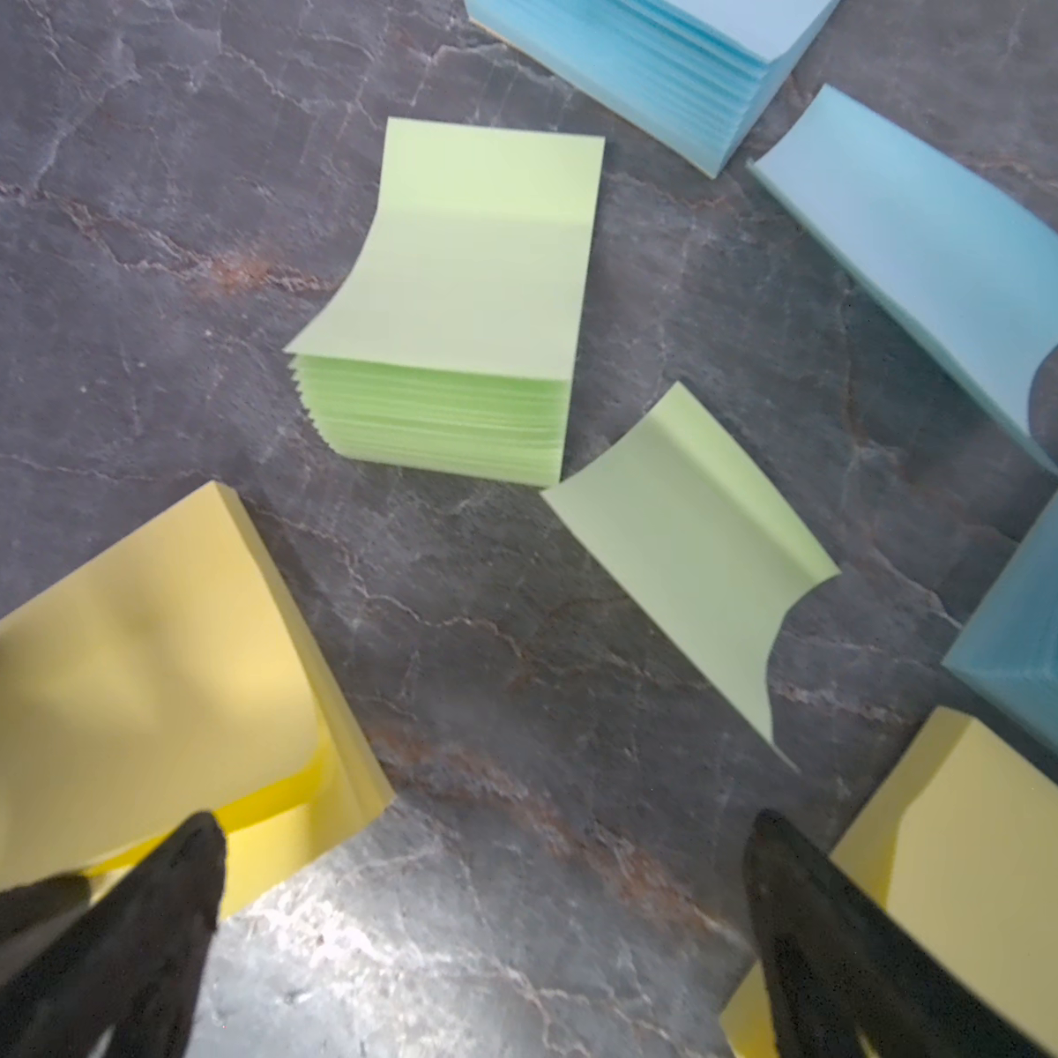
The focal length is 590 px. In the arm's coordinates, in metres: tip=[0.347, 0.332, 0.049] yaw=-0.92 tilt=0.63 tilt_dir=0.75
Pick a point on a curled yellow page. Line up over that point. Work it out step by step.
Curled yellow page: at (994, 868)
Where the gripper would land: (492, 789)
Error right in the picture ≈ 0.095 m
Error up in the picture ≈ -0.008 m
Picture right, in the arm's axes = (cos(yaw), sin(yaw)) = (cos(-0.92), sin(-0.92)) = (0.606, -0.796)
Picture up, in the arm's axes = (-sin(yaw), cos(yaw)) = (0.796, 0.606)
Move = error right × picture right + error up × picture up = 0.095 × (0.606, -0.796) + (-0.008) × (0.796, 0.606) = (0.051, -0.080) m
Target = tip + move = (0.347, 0.332) + (0.051, -0.080) = (0.398, 0.252) m
Length of the move = √(0.051² + (-0.080)²) = 0.095 m
Lined up already (within 0.02 m)? 0.095 ≥ 0.02, so no
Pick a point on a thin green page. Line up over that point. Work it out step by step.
Thin green page: at (676, 512)
Where the gripper would land: (492, 789)
Error right in the picture ≈ 0.041 m
Error up in the picture ≈ 0.057 m
Picture right, in the arm's axes = (cos(yaw), sin(yaw)) = (cos(-0.92), sin(-0.92)) = (0.606, -0.796)
Picture up, in the arm's axes = (-sin(yaw), cos(yaw)) = (0.796, 0.606)
Move = error right × picture right + error up × picture up = 0.041 × (0.606, -0.796) + 0.057 × (0.796, 0.606) = (0.070, 0.002) m
Target = tip + move = (0.347, 0.332) + (0.070, 0.002) = (0.417, 0.334) m
Length of the move = √(0.070² + 0.002²) = 0.070 m
Lined up already (within 0.02 m)? 0.070 ≥ 0.02, so no
